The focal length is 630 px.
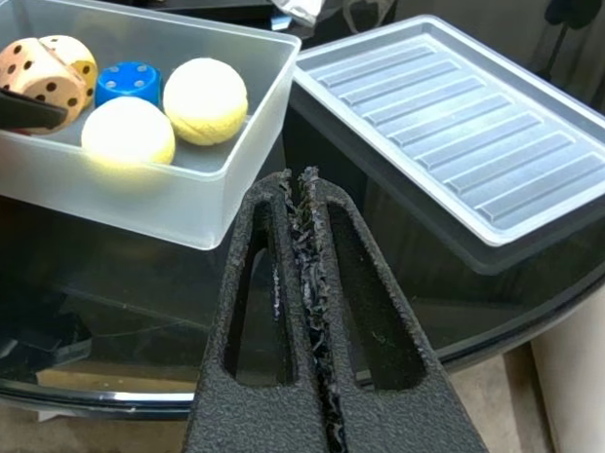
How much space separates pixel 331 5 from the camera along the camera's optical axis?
67.1cm

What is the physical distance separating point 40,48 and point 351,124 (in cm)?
23.6

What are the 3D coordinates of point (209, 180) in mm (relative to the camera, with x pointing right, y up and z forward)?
(-54, 26, 358)

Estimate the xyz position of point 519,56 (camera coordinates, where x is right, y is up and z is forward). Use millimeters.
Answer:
(199, 160, 622)

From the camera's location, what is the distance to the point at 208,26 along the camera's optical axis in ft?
1.557

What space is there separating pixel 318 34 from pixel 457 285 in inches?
12.54

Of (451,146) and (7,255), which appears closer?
(7,255)

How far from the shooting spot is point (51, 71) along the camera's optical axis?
387mm

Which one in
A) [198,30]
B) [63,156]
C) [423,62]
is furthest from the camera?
[423,62]

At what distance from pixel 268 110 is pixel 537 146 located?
222 mm

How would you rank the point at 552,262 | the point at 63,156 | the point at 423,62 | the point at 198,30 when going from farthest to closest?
1. the point at 423,62
2. the point at 198,30
3. the point at 552,262
4. the point at 63,156

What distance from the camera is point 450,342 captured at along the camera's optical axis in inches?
15.13

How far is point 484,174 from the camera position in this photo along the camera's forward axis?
0.488m

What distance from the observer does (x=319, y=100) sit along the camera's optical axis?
0.532 m

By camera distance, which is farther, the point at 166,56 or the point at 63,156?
the point at 166,56

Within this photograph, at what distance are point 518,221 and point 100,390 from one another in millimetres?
292

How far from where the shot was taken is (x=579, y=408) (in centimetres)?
74.1

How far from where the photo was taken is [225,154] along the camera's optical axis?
0.467 meters

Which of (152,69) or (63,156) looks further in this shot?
(152,69)

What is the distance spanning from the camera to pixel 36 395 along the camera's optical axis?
0.336m

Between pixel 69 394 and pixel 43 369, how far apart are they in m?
0.023

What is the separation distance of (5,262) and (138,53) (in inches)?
7.70

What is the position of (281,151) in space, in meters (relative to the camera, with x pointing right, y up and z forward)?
(-0.019, 0.058, 0.497)
